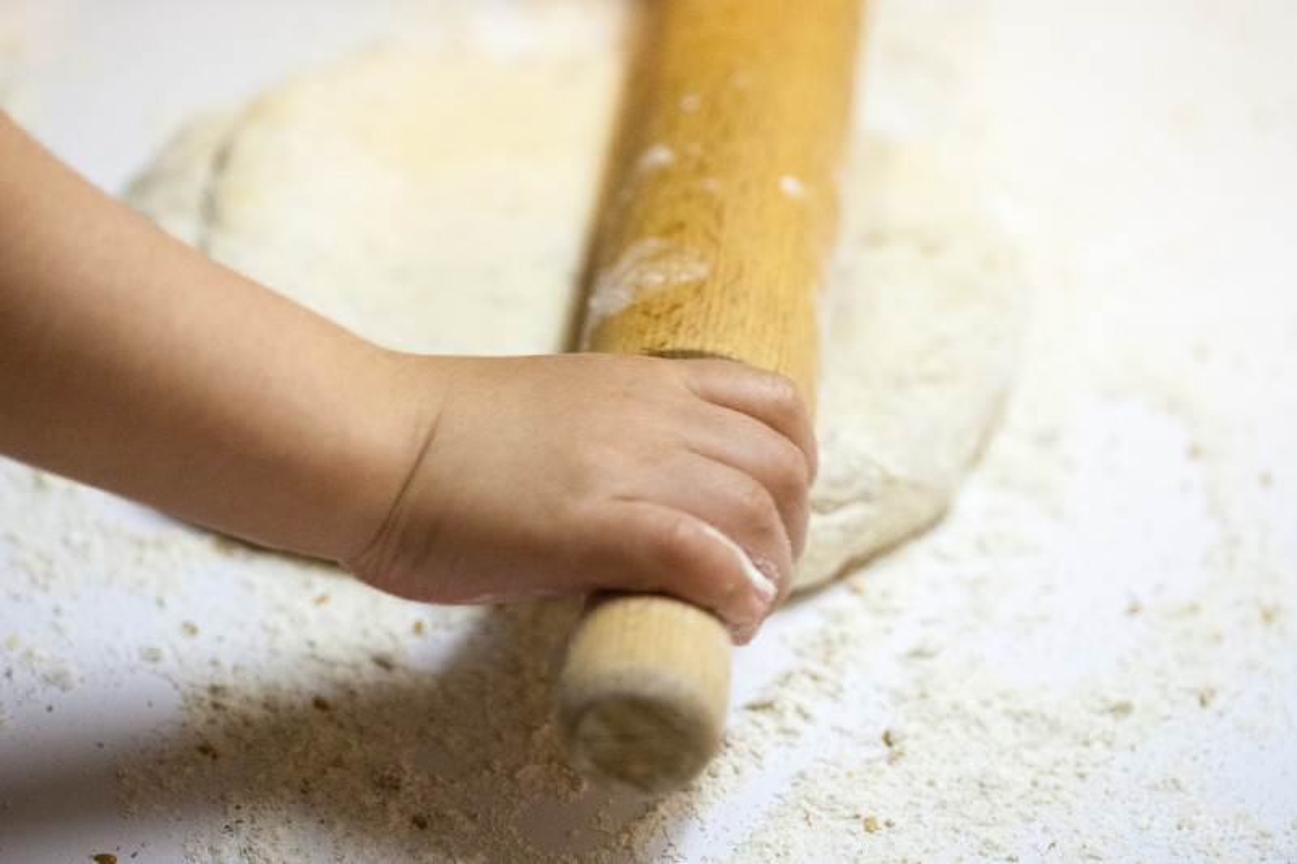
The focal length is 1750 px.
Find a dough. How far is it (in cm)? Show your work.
Pixel: (509, 234)
Endpoints: (185, 130), (1009, 383)
Apparent span = sqrt((1009 - 185)**2 + (383 - 130)**2) = 862 px
True span ~ 19.0 cm
Depth = focal length * true span / apparent span = 1750 * 19.0 / 862 = 38.6 cm
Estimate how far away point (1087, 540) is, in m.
0.365
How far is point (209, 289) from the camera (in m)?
0.267
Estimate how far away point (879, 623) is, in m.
0.342
